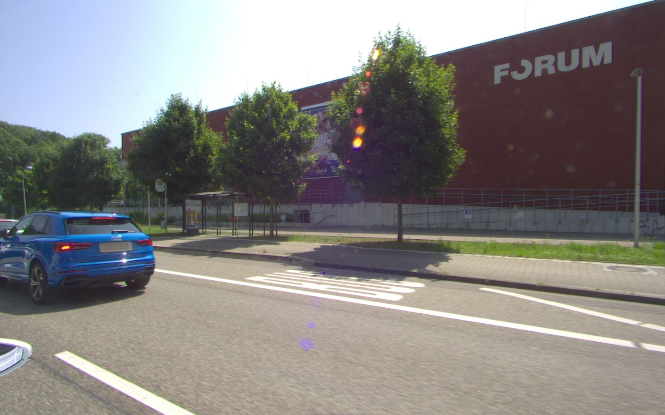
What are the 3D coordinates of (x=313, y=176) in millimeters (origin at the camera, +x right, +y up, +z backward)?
(-1793, 3285, -30859)

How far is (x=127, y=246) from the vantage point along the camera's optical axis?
639 cm

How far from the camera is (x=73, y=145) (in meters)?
29.5

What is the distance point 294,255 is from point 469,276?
5.70 metres

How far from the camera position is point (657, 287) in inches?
266

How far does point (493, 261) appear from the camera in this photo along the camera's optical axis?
9799 millimetres

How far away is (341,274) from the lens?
29.8 feet

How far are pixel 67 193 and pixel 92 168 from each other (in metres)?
3.28

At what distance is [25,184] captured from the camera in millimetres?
49409

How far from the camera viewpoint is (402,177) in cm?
1244

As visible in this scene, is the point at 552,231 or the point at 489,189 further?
the point at 489,189

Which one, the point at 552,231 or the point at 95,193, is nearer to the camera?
the point at 552,231

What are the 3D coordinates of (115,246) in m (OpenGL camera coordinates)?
(-3.98, -0.58, -6.22)

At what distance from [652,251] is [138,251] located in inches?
540

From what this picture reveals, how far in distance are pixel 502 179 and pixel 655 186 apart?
24.6 feet

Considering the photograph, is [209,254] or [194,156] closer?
[209,254]

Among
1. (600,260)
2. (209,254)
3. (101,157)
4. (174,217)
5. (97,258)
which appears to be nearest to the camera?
(97,258)

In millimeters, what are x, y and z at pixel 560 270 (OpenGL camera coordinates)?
(5648, -1364, -8448)

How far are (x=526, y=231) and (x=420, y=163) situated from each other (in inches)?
393

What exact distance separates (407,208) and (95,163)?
88.8 feet

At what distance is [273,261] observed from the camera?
37.5 feet

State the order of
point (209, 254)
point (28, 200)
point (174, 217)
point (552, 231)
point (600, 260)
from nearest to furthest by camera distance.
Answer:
point (600, 260), point (209, 254), point (552, 231), point (174, 217), point (28, 200)

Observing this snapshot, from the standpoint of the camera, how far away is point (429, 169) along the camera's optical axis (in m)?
12.3
